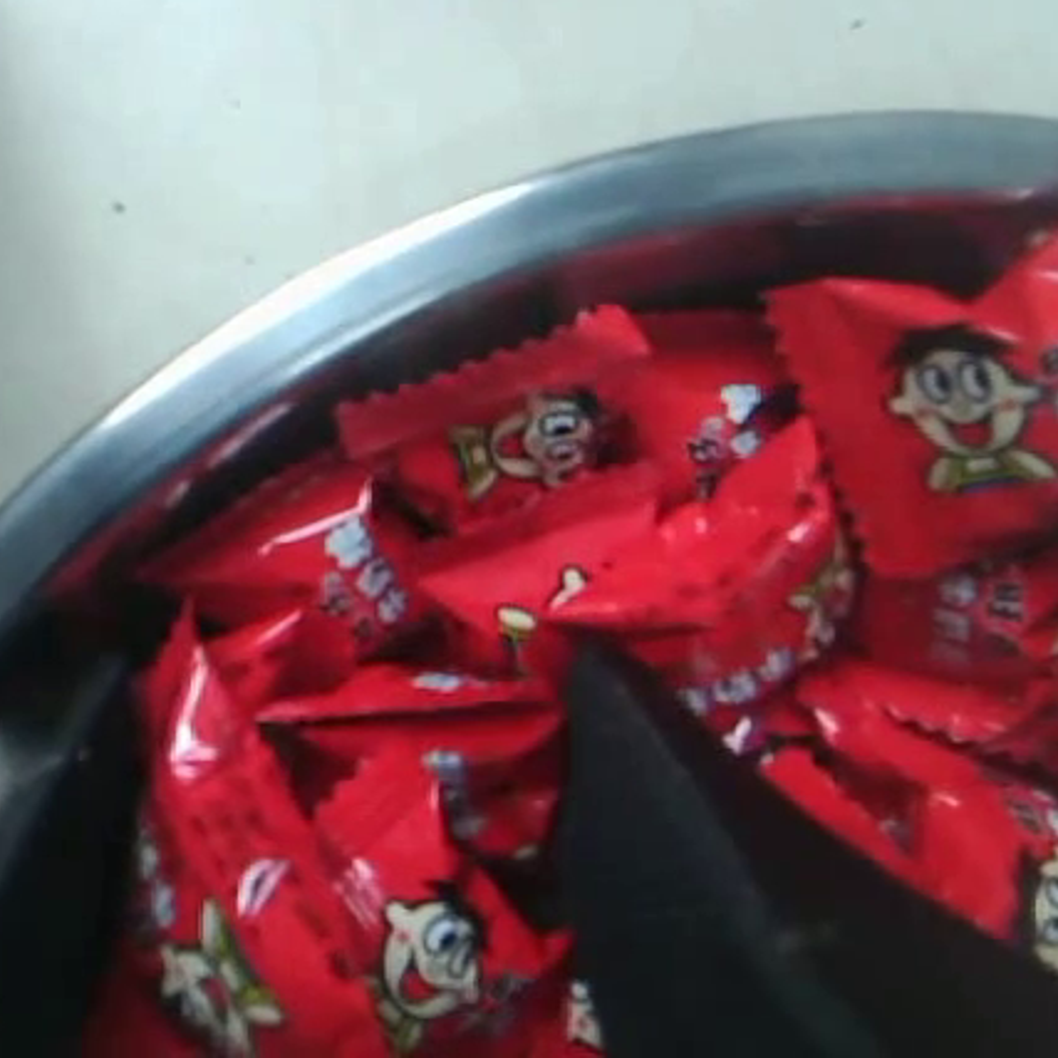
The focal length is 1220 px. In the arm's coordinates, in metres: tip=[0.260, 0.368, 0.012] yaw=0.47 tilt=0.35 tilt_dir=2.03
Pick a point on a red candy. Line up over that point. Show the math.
Red candy: pixel (504, 427)
Spot straight below the gripper: (350, 735)
Offset right in the image ≈ 0.014 m
Offset up in the image ≈ 0.030 m
Image right, in the arm's axes = (cos(yaw), sin(yaw)) = (cos(0.47), sin(0.47)) = (0.892, 0.453)
Image up, in the arm's axes = (-sin(yaw), cos(yaw)) = (-0.453, 0.892)
Move = offset right × image right + offset up × image up = 0.014 × (0.892, 0.453) + 0.030 × (-0.453, 0.892) = (-0.001, 0.033) m
Target = tip + move = (0.260, 0.368) + (-0.001, 0.033) = (0.259, 0.401) m
Length of the move = √((-0.001)² + 0.033²) = 0.033 m
Lined up to begin with (within 0.02 m)? 0.033 ≥ 0.02, so no
